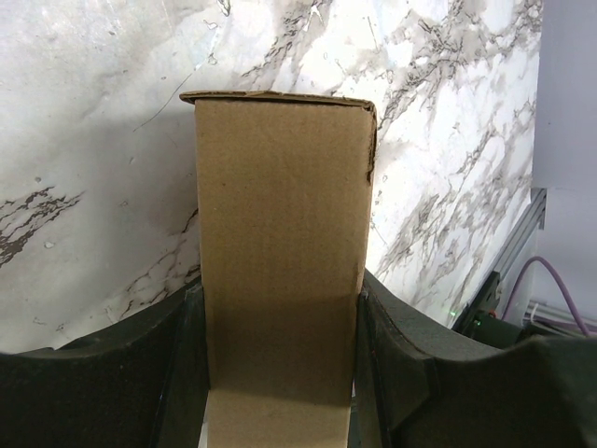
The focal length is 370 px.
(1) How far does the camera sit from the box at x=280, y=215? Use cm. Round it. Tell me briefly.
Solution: The z-distance from the camera to the box at x=280, y=215 is 10 centimeters.
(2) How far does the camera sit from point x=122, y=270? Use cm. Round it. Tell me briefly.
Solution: The z-distance from the camera to point x=122, y=270 is 15 centimeters.
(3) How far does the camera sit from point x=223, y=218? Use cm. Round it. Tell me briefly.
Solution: The z-distance from the camera to point x=223, y=218 is 10 centimeters.
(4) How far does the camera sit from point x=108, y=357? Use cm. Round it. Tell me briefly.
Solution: The z-distance from the camera to point x=108, y=357 is 6 centimeters.
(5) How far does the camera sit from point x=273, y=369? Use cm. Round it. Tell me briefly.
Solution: The z-distance from the camera to point x=273, y=369 is 12 centimeters.
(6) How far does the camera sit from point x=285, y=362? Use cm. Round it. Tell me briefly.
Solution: The z-distance from the camera to point x=285, y=362 is 12 centimeters.
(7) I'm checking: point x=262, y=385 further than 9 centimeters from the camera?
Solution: yes
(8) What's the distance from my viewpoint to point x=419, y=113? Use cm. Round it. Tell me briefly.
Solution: From the lens, point x=419, y=113 is about 29 centimeters away.
